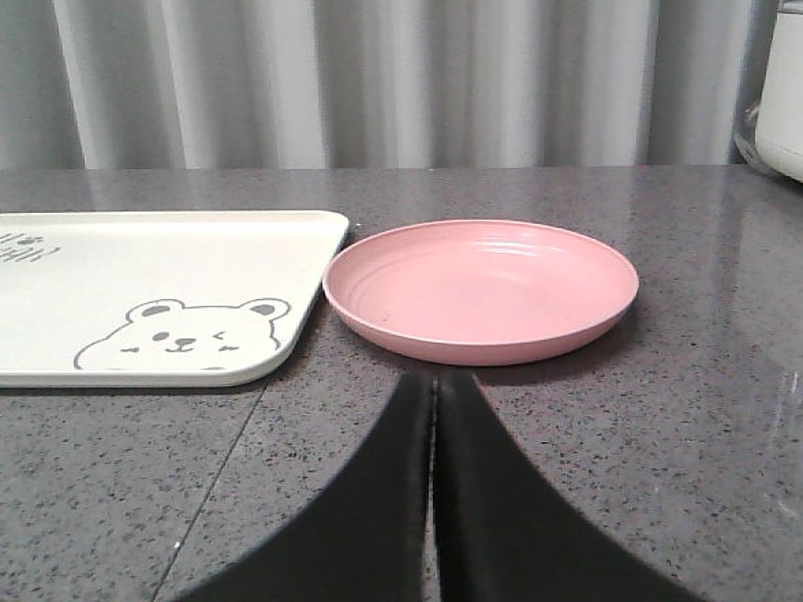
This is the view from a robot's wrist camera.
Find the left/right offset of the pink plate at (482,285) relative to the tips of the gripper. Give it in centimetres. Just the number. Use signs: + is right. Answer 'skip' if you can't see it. 3.4
